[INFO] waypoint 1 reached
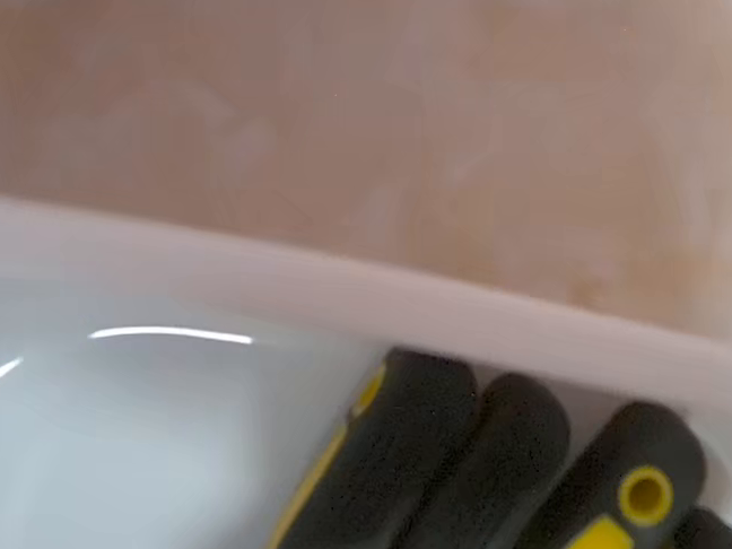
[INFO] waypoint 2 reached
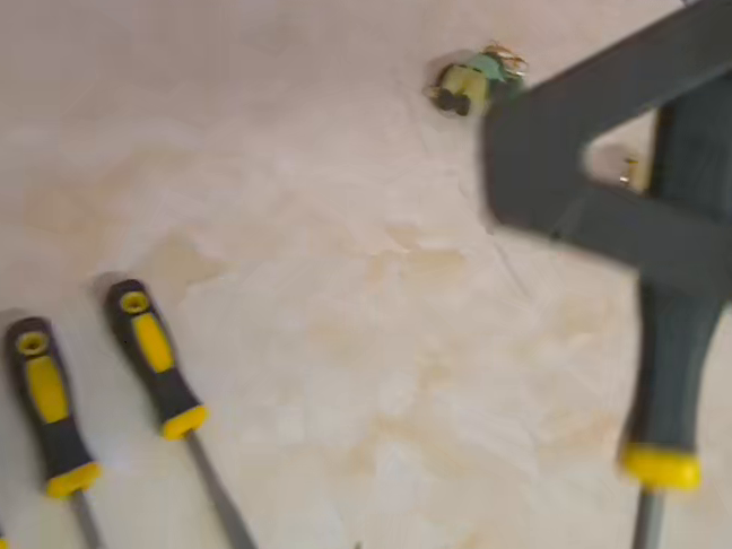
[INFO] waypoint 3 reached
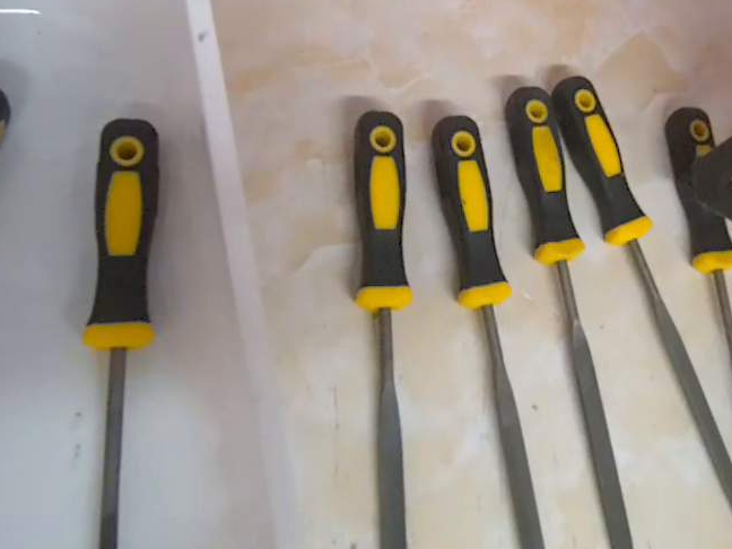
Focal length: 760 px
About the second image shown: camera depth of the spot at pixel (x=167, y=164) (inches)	15
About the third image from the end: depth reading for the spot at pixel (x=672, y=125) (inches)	5
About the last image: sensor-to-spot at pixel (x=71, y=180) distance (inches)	10
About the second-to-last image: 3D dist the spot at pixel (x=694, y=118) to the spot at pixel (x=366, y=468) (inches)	10
